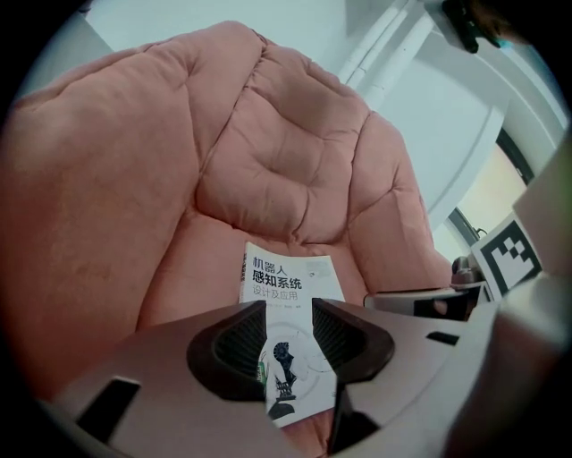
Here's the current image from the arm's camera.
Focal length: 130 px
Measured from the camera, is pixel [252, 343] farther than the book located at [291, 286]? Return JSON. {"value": false}
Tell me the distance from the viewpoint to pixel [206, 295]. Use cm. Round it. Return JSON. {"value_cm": 13}
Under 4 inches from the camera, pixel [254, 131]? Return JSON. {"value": false}
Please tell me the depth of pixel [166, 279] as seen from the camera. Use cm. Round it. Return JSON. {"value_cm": 10}
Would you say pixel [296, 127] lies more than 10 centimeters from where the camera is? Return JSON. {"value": true}
